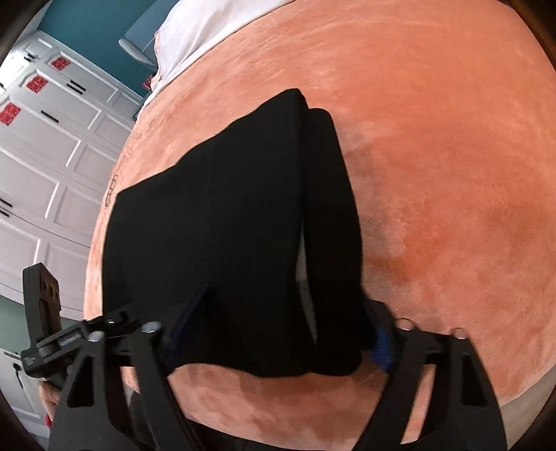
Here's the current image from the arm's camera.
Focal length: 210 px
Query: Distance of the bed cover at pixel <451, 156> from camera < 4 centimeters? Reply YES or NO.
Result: NO
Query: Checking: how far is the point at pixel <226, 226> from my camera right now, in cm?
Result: 12.4
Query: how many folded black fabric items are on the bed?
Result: Just one
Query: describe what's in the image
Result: A folded black cloth item lies on an orange bedspread, with black gripper fingers in the foreground and white paneled cabinets off to the left.
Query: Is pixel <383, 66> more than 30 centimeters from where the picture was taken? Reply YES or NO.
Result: NO
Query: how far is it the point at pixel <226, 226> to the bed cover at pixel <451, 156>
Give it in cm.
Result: 15.4
